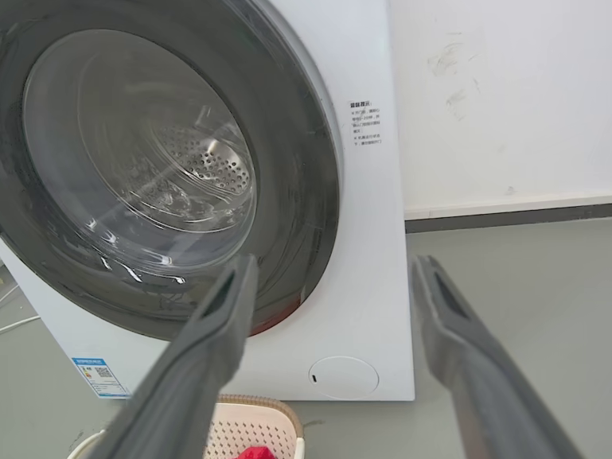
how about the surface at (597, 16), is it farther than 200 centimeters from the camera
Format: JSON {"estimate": false}
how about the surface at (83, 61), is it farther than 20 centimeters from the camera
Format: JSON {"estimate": true}
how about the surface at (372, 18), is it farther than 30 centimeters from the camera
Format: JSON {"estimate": true}
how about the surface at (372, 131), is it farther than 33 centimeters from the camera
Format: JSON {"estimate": true}
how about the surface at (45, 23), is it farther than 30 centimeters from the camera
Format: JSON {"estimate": true}
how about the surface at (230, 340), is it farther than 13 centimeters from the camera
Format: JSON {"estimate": false}
